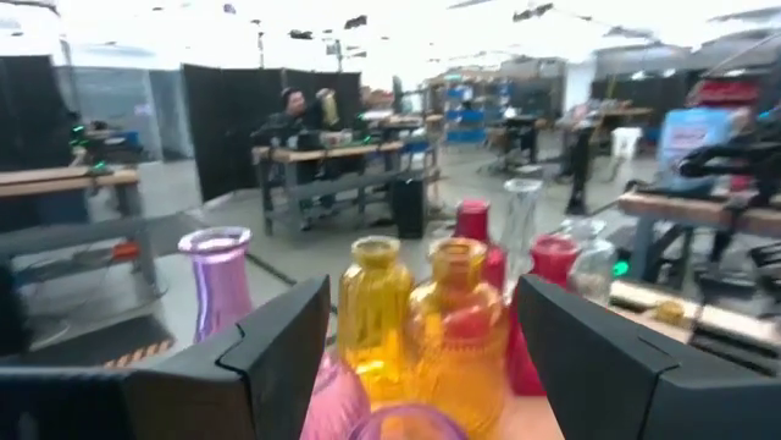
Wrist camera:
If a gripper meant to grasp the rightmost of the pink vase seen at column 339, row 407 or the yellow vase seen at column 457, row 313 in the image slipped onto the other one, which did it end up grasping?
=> the pink vase
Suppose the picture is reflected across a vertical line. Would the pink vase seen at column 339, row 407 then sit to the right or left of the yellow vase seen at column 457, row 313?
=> right
